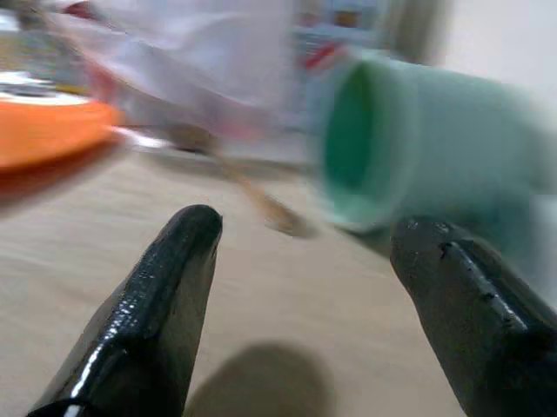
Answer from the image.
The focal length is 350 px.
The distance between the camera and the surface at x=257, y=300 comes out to 12.4 cm.
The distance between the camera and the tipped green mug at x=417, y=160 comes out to 14.6 cm.
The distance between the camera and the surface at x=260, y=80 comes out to 30.0 cm.
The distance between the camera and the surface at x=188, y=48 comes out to 26.7 cm.
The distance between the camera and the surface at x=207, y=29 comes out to 26.1 cm.
